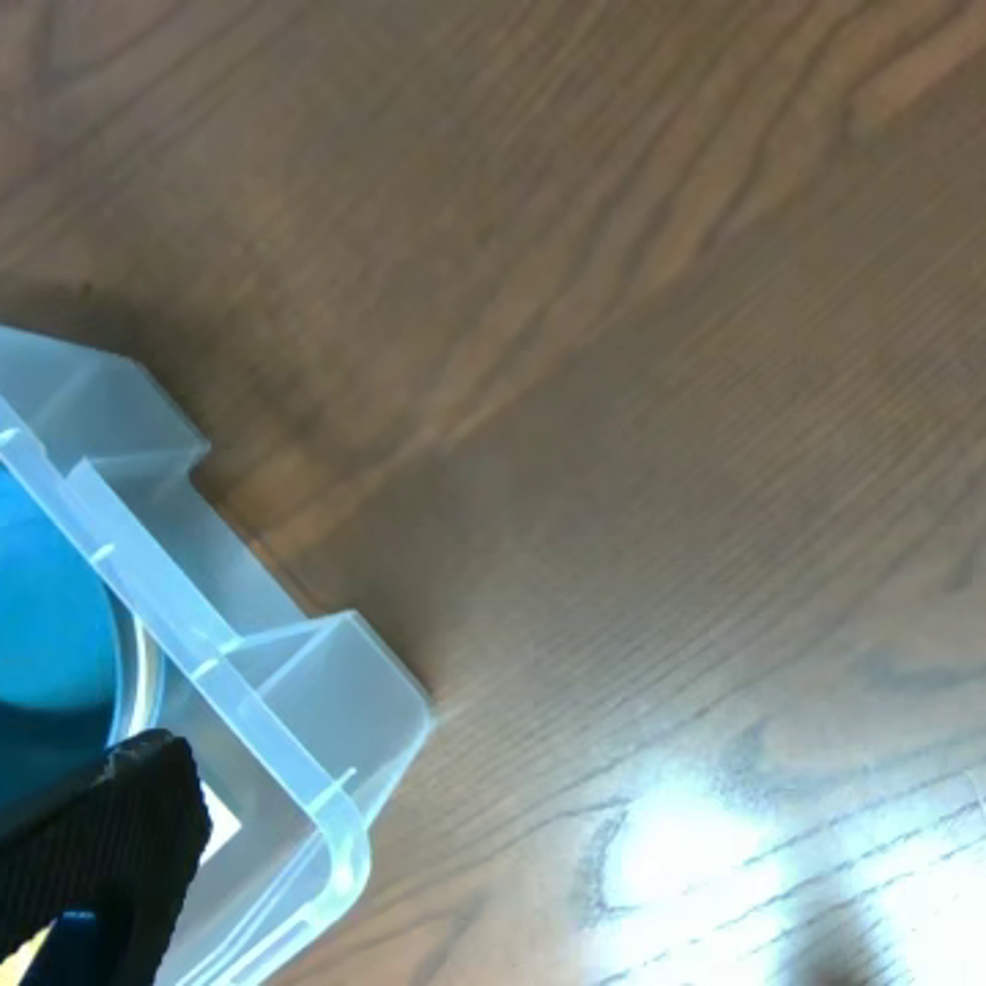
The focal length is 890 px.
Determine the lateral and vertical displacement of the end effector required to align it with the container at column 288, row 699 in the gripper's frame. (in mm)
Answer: 116mm left, then 126mm down.
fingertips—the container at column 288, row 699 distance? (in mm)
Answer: 249mm.
